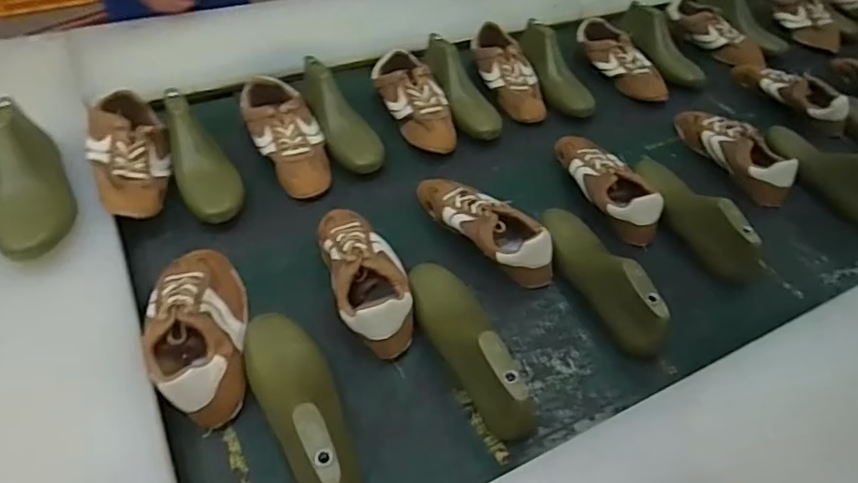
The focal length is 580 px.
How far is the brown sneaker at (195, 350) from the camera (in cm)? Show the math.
Edge pixels: (207, 249), (202, 429)
Physical size parallel to the image plane ~ 21.6 cm
Apparent size = sqrt((207 - 202)**2 + (429 - 249)**2) = 180 px
Depth = focal length * physical size / apparent size = 580 * 21.6 / 180 = 69.6 cm
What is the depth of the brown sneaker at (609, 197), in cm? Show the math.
Edge pixels: (558, 139), (654, 236)
Physical size parallel to the image plane ~ 22.7 cm
Apparent size = sqrt((654 - 558)**2 + (236 - 139)**2) = 136 px
Depth = focal length * physical size / apparent size = 580 * 22.7 / 136 = 96.8 cm
